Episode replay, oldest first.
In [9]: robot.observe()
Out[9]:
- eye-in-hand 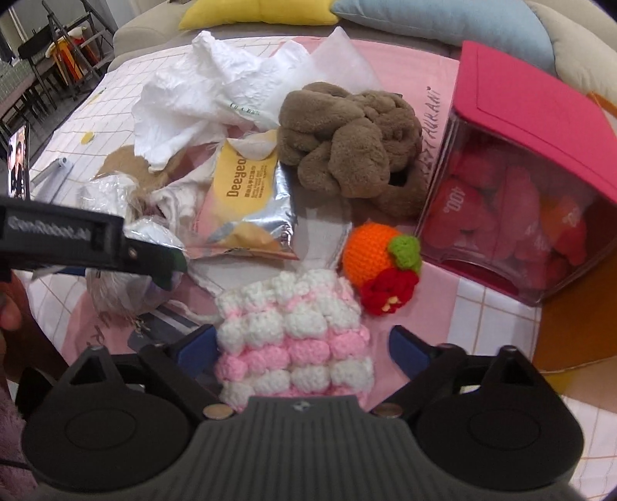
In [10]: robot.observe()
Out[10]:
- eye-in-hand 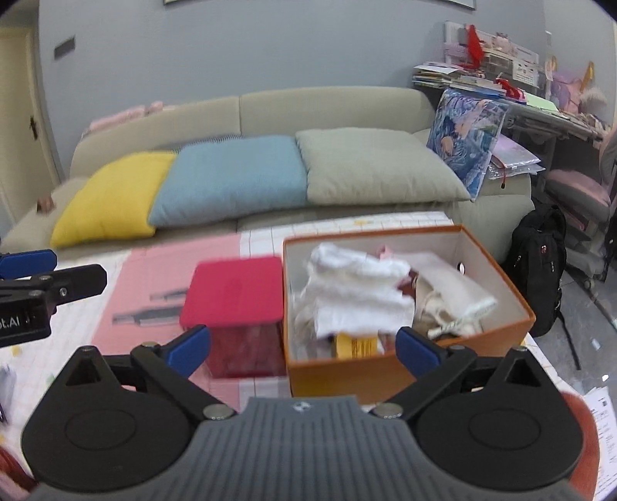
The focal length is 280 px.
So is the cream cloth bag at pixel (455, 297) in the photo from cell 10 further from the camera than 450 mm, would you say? No.
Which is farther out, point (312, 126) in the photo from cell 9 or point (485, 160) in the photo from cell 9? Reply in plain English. I'd go with point (312, 126) in the photo from cell 9.
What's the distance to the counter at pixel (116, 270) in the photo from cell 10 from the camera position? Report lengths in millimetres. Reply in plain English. It's roughly 568 mm from the lens.
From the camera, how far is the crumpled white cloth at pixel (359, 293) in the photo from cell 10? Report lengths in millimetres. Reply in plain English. Somewhere near 309 mm.
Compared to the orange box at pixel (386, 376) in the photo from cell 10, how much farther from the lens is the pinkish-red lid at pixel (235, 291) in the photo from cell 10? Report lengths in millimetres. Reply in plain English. Estimated 53 mm.
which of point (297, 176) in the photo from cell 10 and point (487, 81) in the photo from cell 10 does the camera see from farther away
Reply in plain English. Point (487, 81) in the photo from cell 10 is further away.
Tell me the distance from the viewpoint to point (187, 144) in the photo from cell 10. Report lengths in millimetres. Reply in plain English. 1115 mm from the camera.
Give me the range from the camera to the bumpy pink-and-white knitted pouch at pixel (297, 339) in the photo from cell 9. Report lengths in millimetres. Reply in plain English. 143 mm.
